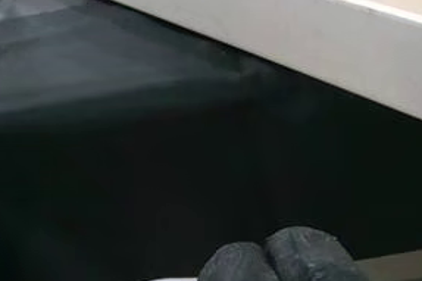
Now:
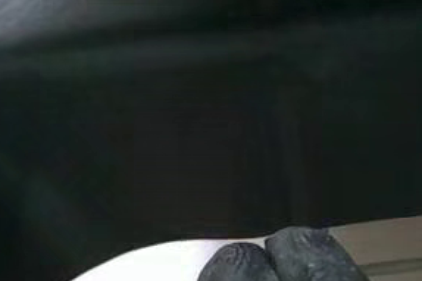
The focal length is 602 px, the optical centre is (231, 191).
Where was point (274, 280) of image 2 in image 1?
on the gripper
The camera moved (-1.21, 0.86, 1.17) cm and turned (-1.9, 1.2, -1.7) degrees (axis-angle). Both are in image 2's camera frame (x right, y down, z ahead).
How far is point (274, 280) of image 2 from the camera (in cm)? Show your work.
Match in image 1: it moves with the camera, so can't triangulate
Depth ≈ 7.9 cm
